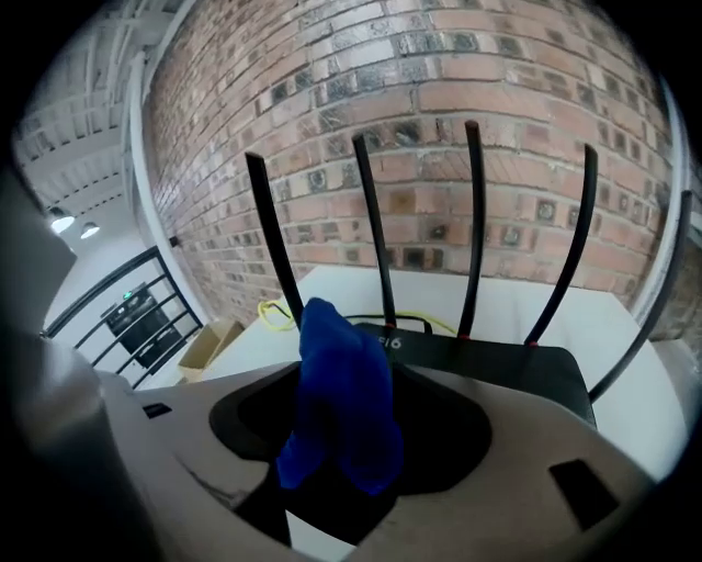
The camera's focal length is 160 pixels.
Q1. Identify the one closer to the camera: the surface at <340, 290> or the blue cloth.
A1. blue cloth

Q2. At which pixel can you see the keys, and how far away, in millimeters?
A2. not in this picture

